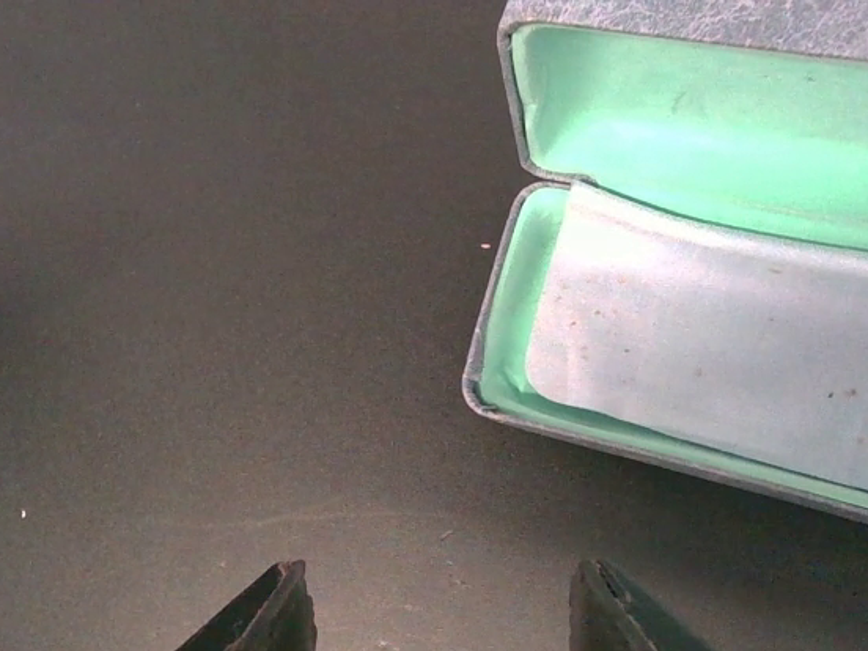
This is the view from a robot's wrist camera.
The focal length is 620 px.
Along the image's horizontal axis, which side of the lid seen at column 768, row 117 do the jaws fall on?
left

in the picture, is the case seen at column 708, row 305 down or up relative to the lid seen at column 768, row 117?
down

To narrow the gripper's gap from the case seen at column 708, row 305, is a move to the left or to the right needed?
right

